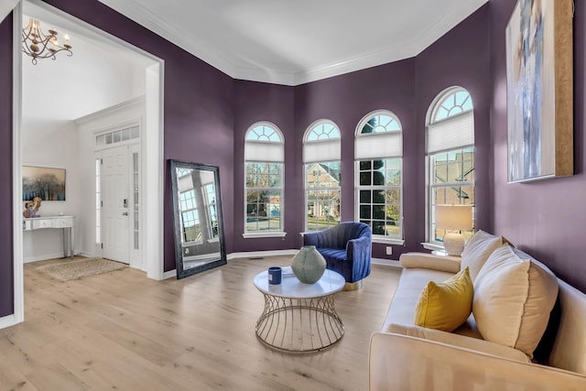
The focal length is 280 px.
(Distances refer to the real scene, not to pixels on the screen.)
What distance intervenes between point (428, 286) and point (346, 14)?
372 cm

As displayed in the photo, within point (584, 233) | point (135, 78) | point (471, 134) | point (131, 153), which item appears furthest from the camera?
point (135, 78)

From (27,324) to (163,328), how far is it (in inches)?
49.7

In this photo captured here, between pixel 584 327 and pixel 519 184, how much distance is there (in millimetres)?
1554

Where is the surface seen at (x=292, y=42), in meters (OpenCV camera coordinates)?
(-0.01, -2.43, 4.38)

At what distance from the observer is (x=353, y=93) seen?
491 cm

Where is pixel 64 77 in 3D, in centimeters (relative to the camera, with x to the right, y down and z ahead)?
(-441, -228, 532)

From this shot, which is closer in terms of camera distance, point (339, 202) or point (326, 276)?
point (326, 276)

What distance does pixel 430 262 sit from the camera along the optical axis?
9.20ft

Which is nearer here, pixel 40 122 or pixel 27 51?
pixel 27 51

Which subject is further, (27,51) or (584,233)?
(27,51)

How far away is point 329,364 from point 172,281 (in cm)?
267

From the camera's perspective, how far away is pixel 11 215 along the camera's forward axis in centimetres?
253

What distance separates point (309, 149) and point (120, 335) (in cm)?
409

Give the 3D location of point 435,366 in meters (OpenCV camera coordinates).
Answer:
(0.59, 0.71, 1.14)

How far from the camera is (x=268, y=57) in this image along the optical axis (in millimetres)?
4852

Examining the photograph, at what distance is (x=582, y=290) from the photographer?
1.29m

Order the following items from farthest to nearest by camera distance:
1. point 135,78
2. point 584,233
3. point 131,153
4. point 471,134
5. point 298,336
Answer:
1. point 135,78
2. point 131,153
3. point 471,134
4. point 298,336
5. point 584,233

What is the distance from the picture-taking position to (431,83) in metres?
4.09

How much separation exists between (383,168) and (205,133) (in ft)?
10.1

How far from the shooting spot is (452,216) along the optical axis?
9.90ft

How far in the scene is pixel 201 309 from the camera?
2.89 m

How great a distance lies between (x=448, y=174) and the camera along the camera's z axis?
397cm
